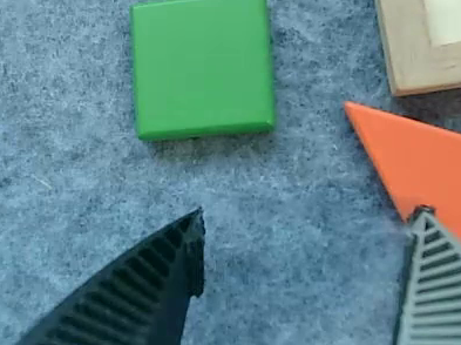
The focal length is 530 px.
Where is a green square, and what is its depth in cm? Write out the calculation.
Position in the image: (202, 65)
Edges: (134, 70), (272, 58)
Size in pixels = sqrt((272 - 134)**2 + (70 - 58)**2) = 139 px
True size ~ 3.4 cm
Distance from the camera = focal length * true size / size in pixels = 530 * 3.4 / 139 = 13.0 cm
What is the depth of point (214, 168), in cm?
13.6
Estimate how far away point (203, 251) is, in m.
0.120
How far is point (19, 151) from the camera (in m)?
0.143
